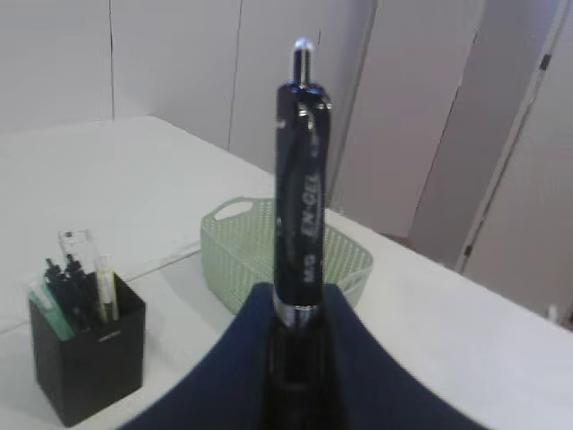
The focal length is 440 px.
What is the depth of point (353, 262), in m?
0.560
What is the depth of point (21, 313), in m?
0.492
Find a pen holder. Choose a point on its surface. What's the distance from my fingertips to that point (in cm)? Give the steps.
Where the fingertips would meet: pixel (295, 316), depth ≈ 12.0 cm
Pen holder: pixel (92, 369), depth ≈ 37.1 cm
Ahead = object depth - fingertip depth = 37.1 - 12.0 = 25.1 cm
Right of the fingertips ≈ -16.5 cm
Down from the fingertips ≈ 11.0 cm
Total distance = sqrt(ahead^2 + right^2 + down^2) = sqrt(25.1^2 + (-16.5)^2 + 11.0^2) = 32.0 cm
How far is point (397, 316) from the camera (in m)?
0.580
